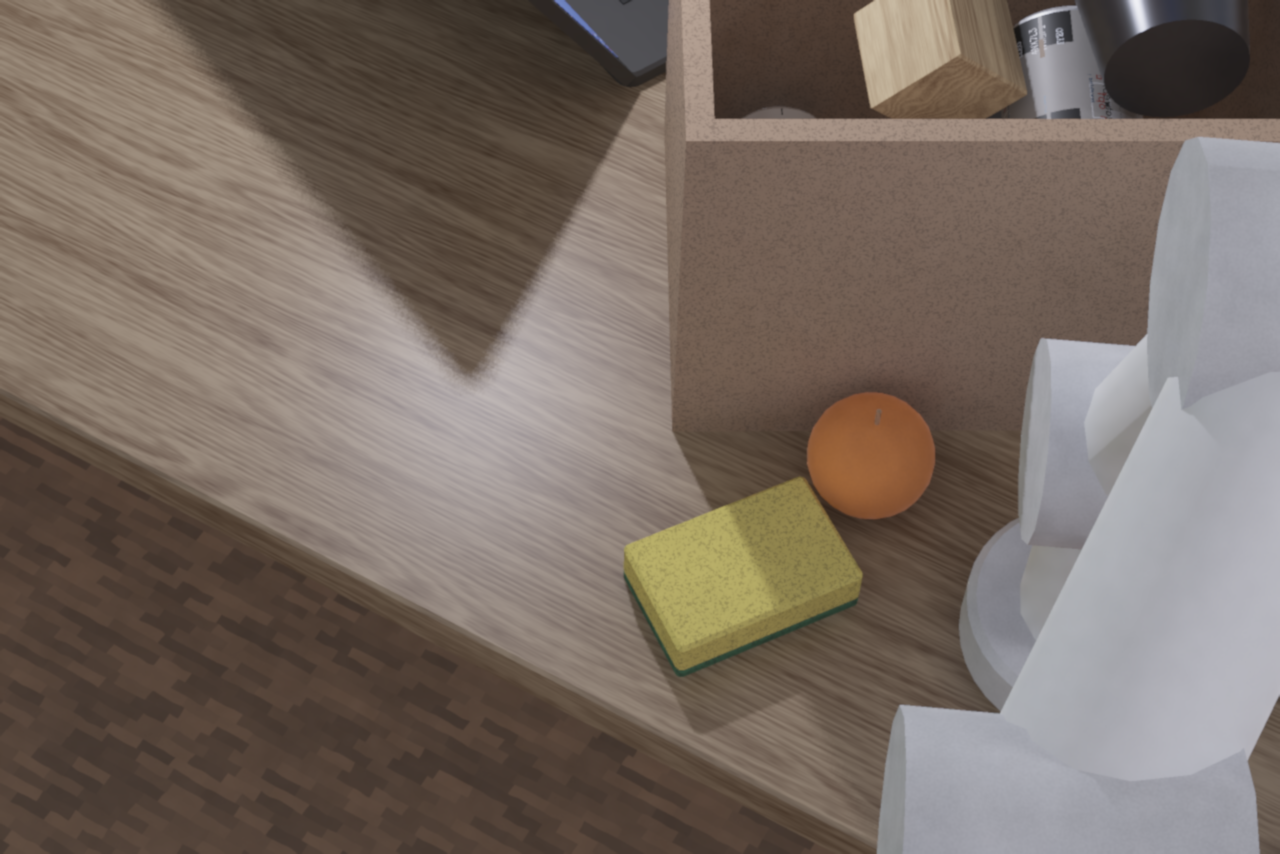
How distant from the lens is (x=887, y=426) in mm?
1071

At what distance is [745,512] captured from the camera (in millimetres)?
1077

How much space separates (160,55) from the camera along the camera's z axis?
1271 millimetres

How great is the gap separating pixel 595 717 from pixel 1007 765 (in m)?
0.47

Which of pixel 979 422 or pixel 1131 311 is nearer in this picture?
pixel 1131 311

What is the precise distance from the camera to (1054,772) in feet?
2.00

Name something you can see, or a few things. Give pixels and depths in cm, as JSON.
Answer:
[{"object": "cube", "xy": [939, 58], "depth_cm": 103.7}]

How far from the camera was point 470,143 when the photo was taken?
48.76 inches

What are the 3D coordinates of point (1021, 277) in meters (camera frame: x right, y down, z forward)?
(0.174, -0.068, 1.034)

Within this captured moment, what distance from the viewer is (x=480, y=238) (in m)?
1.20

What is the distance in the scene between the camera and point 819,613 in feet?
3.51

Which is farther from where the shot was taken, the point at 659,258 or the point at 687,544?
the point at 659,258

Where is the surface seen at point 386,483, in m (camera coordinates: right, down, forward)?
(-0.125, 0.028, 1.116)

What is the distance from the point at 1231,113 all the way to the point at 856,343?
0.25 meters

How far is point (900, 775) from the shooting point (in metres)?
0.62

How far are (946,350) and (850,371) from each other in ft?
0.16

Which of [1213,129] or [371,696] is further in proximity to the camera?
[371,696]

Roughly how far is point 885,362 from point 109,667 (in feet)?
2.90
